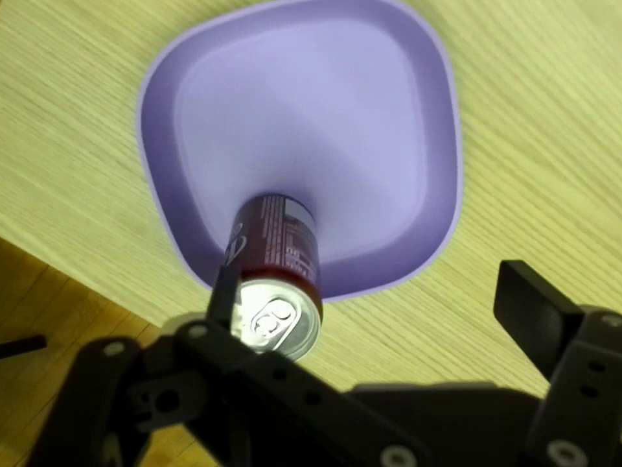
What's the range from the camera to the rounded-square purple plate near column 308, row 97? Give it in inches. Tell me briefly.
11.3 in.
Is the camera closer to the spot at pixel column 553, row 282 than to the spot at pixel column 508, row 23? Reply YES or NO.
NO.
Give me the range from the camera to the spot at pixel column 296, row 165. Give it in inches. Answer in a sentence.
The spot at pixel column 296, row 165 sits about 12.1 in away.
